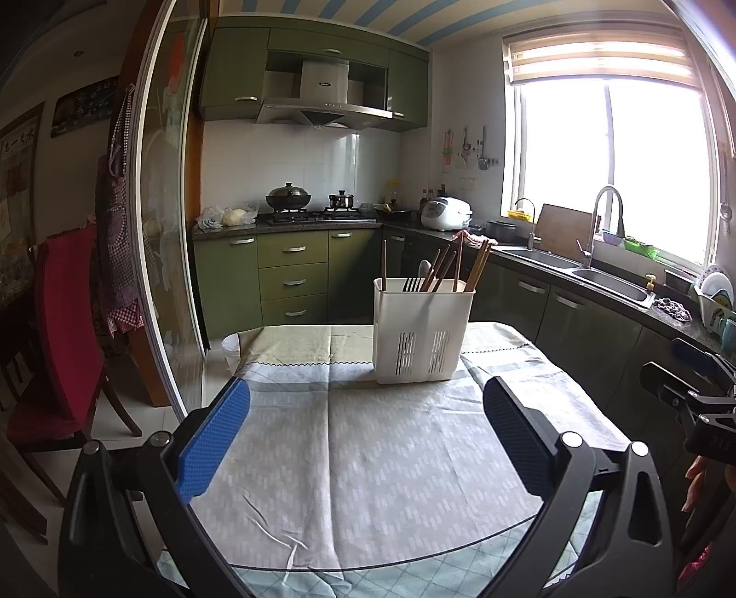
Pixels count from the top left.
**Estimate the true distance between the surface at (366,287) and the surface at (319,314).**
1.3 ft

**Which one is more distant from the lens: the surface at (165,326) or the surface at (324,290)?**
the surface at (324,290)

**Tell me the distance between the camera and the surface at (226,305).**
5.5 ft

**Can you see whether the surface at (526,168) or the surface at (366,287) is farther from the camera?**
the surface at (366,287)

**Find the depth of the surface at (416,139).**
7.0 ft

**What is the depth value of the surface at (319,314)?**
6.6 ft

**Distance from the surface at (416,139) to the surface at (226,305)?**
6.6 ft

